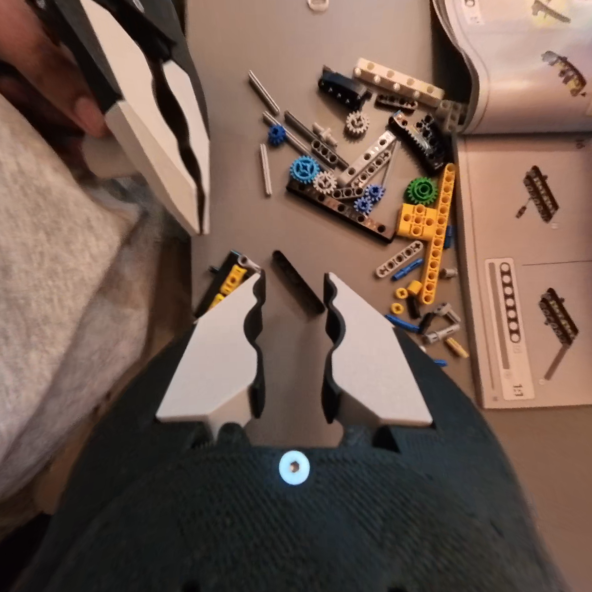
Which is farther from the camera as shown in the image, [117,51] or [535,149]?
[535,149]

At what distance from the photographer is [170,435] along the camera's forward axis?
0.193ft

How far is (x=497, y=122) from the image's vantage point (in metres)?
0.164

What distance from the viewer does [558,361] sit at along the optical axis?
0.167m

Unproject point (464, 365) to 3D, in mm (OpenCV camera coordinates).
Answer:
(118, 49, 173)

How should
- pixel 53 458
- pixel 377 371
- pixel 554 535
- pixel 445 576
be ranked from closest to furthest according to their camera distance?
1. pixel 445 576
2. pixel 377 371
3. pixel 554 535
4. pixel 53 458

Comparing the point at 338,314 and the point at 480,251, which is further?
the point at 480,251

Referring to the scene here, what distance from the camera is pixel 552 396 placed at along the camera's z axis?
164 millimetres

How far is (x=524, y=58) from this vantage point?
163 millimetres

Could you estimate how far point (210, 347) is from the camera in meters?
0.083

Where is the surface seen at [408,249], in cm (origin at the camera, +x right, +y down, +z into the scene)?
(8.1, -3.4, 17.9)

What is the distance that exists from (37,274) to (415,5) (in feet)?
1.056

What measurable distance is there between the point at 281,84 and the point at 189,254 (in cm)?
15.3

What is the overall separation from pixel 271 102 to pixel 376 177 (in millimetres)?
98

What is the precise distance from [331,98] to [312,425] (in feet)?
0.807

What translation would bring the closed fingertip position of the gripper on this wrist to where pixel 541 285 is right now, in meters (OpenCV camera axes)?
(0.170, 0.007, 0.019)

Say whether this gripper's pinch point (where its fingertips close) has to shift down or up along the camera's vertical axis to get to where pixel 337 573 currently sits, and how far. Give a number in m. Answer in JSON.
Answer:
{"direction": "down", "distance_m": 0.057}

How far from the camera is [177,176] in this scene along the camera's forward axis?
0.430 feet

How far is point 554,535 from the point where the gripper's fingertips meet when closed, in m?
0.237

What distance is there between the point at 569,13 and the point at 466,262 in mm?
207

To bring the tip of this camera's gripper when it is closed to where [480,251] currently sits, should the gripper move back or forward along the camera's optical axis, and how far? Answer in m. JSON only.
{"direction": "forward", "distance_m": 0.021}

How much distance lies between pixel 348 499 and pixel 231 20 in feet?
1.026

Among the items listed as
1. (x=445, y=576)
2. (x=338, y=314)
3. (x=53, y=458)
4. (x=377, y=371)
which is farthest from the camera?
(x=53, y=458)

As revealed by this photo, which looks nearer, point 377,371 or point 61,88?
point 377,371

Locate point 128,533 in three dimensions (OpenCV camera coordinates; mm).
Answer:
(-28, 40, 42)

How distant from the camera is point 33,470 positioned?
0.165 meters

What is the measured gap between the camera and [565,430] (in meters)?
0.166
